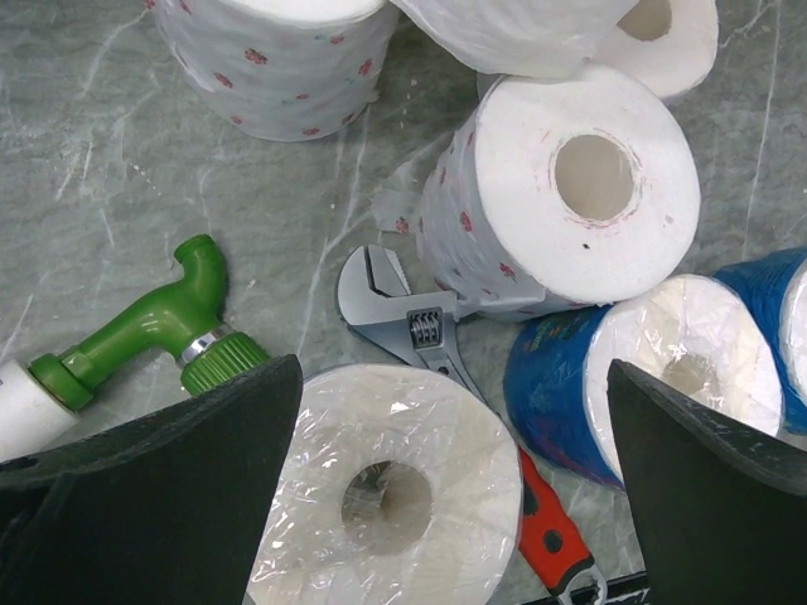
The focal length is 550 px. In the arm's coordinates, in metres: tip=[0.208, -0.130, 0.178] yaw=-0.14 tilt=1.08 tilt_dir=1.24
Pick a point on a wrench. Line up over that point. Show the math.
Wrench: pixel (407, 325)
Going straight down, the gripper lands at: (400, 376)
Error right in the picture ≈ 0.022 m
Error up in the picture ≈ 0.030 m
Picture right, in the arm's axes = (cos(yaw), sin(yaw)) = (cos(-0.14), sin(-0.14)) = (0.990, -0.140)
Picture up, in the arm's axes = (-sin(yaw), cos(yaw)) = (0.140, 0.990)
Move = error right × picture right + error up × picture up = 0.022 × (0.990, -0.140) + 0.030 × (0.140, 0.990) = (0.026, 0.027) m
Target = tip + move = (0.208, -0.130) + (0.026, 0.027) = (0.234, -0.103) m
Distance to move = √(0.026² + 0.027²) = 0.037 m
Already lined up (within 0.02 m)? 0.037 ≥ 0.02, so no
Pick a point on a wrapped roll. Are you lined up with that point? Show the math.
Wrapped roll: pixel (382, 492)
Going straight down, the gripper lands at: (400, 376)
Error right in the picture ≈ -0.005 m
Error up in the picture ≈ -0.044 m
Picture right, in the arm's axes = (cos(yaw), sin(yaw)) = (cos(-0.14), sin(-0.14)) = (0.990, -0.140)
Picture up, in the arm's axes = (-sin(yaw), cos(yaw)) = (0.140, 0.990)
Move = error right × picture right + error up × picture up = -0.005 × (0.990, -0.140) + (-0.044) × (0.140, 0.990) = (-0.011, -0.043) m
Target = tip + move = (0.208, -0.130) + (-0.011, -0.043) = (0.197, -0.173) m
Distance to move = √((-0.011)² + (-0.043)²) = 0.044 m
Lined up (within 0.02 m)? 0.044 ≥ 0.02, so no
